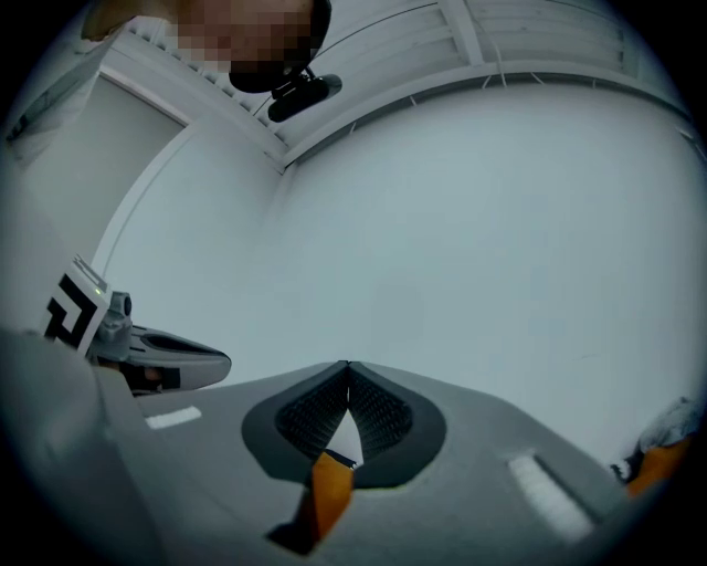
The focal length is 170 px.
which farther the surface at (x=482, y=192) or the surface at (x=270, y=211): The surface at (x=270, y=211)
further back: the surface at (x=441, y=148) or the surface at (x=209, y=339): The surface at (x=209, y=339)
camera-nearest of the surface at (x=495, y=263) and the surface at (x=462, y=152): The surface at (x=495, y=263)
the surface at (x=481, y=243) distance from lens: 411 millimeters
